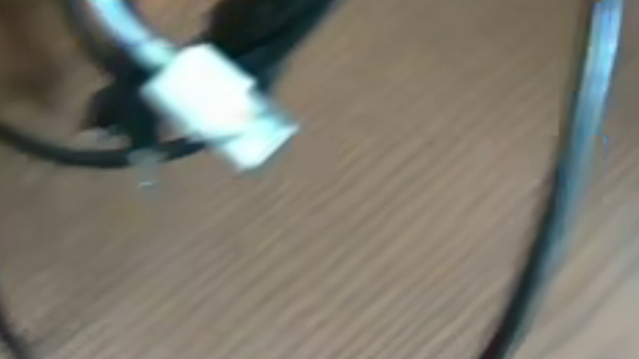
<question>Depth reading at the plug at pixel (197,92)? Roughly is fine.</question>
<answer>It's about 16 cm away.</answer>
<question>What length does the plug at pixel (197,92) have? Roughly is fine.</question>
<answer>Around 3 cm, longest side.</answer>
